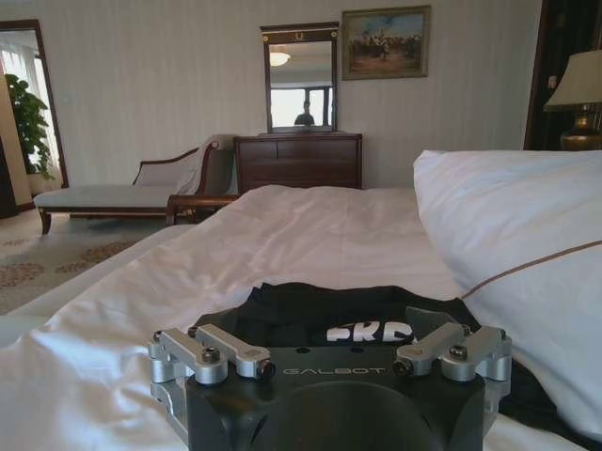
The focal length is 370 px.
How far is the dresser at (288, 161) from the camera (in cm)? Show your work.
Real span: about 112.5 cm
Edges: (236, 164), (361, 159)
Apparent span = sqrt((361 - 236)^2 + (164 - 159)^2) = 125 px
Depth = focal length * real span / apparent span = 370 * 112.5 / 125 = 333.0 cm
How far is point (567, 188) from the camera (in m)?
0.44
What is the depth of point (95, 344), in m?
0.50
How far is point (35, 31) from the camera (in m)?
3.74
